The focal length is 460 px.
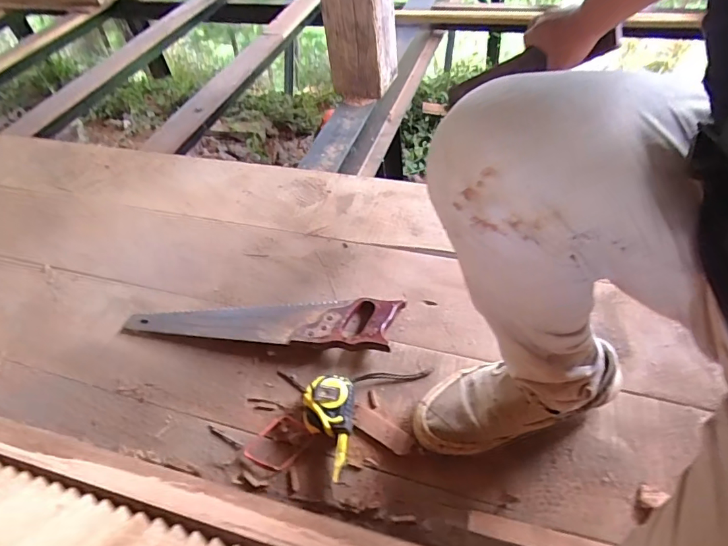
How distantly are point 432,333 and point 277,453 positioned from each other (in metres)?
0.291

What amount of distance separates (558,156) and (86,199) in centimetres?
111.3

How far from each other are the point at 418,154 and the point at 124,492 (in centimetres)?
230.3

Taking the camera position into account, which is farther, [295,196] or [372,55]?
[372,55]

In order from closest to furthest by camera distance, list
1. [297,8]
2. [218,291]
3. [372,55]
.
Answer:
[218,291]
[372,55]
[297,8]

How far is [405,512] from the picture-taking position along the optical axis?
0.596 m

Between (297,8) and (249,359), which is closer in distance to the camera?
(249,359)

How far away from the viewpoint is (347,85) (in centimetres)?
134.0

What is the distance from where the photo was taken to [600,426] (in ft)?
2.100

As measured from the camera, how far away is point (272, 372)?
0.732 m

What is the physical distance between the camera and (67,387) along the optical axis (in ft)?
2.502

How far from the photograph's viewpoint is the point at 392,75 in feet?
4.149

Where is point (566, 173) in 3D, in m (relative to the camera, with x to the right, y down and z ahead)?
(0.140, -0.069, 0.313)

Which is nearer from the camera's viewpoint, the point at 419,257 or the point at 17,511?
the point at 17,511

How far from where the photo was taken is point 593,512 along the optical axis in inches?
22.71

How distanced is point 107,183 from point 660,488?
1214mm

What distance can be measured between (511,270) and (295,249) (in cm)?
57.4

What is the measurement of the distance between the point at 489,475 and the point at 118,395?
56.3 centimetres

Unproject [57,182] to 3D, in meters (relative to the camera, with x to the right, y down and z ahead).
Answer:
(-0.742, -0.223, 1.124)

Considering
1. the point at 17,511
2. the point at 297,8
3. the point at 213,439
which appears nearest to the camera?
the point at 17,511

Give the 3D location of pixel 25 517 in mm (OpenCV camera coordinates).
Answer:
(-384, 276, 554)

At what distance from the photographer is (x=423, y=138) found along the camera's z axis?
2.655m

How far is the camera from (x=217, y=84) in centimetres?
140.3
